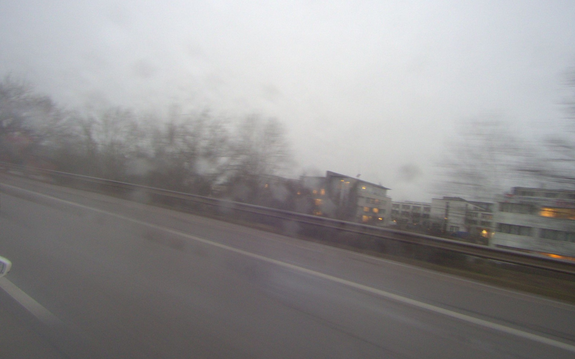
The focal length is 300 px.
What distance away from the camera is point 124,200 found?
14.6 metres

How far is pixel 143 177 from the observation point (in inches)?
845

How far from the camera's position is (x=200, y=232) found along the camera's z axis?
8394 millimetres

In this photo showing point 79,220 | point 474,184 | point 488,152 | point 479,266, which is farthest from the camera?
point 488,152

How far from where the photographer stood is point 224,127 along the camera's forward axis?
27874 millimetres

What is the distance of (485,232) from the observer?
1158 centimetres

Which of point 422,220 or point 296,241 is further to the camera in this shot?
point 422,220

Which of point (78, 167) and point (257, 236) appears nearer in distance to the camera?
point (257, 236)

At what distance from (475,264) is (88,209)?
1317 cm

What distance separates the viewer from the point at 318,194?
36.2 m

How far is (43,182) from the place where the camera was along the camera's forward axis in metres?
19.7

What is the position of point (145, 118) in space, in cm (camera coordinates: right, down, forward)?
(-975, -456, 2011)

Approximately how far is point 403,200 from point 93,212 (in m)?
29.2

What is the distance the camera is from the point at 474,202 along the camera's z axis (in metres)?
11.0

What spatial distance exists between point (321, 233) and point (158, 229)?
29.2ft

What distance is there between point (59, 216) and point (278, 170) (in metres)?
16.1

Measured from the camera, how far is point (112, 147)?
2735cm

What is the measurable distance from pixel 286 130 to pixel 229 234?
1420 centimetres

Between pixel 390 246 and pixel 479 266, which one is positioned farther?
pixel 390 246

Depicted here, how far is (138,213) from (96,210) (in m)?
1.30

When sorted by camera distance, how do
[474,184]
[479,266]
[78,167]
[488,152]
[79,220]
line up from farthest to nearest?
[78,167] → [488,152] → [474,184] → [479,266] → [79,220]

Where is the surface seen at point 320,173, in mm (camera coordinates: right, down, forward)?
(3969, -1721, 36770)

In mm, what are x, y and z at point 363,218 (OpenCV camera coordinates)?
(3479, 1400, 13826)
